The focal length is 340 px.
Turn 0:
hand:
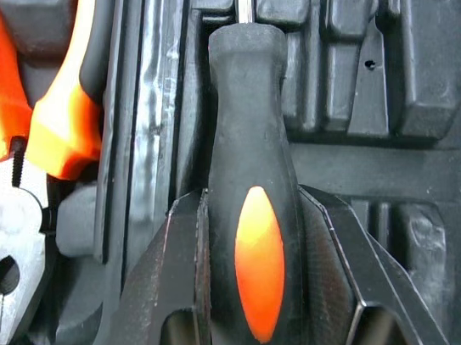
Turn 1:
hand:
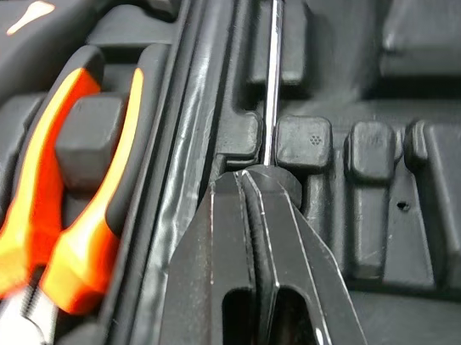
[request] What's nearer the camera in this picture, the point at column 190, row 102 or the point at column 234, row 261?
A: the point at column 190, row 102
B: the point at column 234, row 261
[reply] B
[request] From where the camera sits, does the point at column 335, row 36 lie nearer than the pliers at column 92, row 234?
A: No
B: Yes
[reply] A
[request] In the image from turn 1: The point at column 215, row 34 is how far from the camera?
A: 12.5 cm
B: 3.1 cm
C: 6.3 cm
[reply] A
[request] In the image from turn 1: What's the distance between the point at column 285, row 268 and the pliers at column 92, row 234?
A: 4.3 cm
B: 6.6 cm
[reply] B
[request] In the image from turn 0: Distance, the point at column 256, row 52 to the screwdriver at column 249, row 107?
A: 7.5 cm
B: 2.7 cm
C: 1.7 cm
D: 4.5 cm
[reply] C
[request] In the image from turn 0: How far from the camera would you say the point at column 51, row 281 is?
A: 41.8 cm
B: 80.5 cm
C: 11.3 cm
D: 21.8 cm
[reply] C
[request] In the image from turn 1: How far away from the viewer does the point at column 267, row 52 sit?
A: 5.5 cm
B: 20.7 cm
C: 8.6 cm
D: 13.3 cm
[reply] D
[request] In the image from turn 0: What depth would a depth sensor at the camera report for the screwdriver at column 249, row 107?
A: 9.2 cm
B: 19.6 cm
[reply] A
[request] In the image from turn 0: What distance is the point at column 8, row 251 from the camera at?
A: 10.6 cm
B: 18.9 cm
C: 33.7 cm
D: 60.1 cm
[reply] A
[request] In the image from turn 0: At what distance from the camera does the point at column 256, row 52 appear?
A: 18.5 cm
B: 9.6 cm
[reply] B
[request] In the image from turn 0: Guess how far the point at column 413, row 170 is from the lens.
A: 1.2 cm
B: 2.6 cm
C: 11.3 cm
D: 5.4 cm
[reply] C
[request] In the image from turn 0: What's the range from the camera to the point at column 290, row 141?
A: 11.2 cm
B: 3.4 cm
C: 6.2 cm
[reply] A
